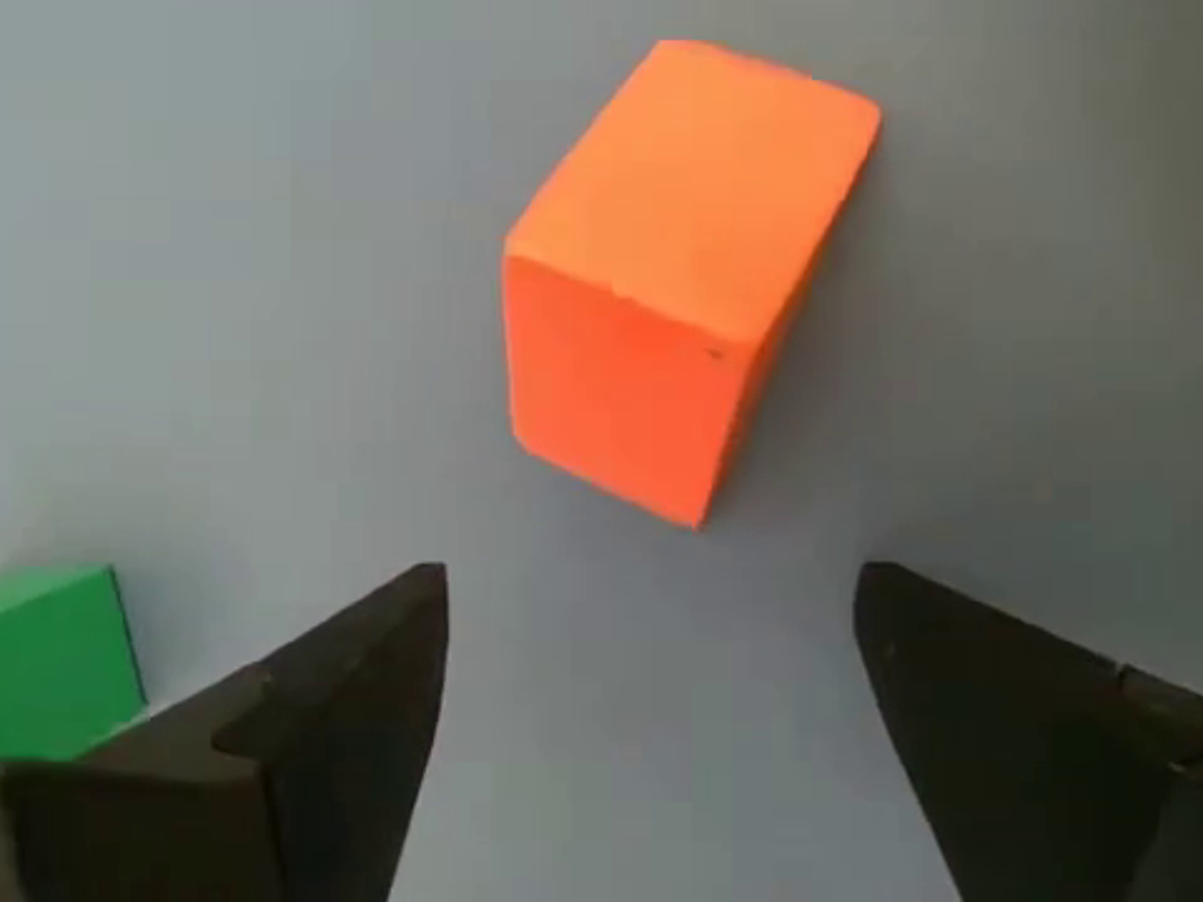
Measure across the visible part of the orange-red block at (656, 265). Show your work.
Physical size ≈ 5.7 cm
Edges: (565, 468), (751, 57)
Size in the image = √((751 − 565)² + (468 − 57)²) = 451 px
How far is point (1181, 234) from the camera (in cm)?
9.1
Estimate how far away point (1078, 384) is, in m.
0.098
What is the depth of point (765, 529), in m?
0.114
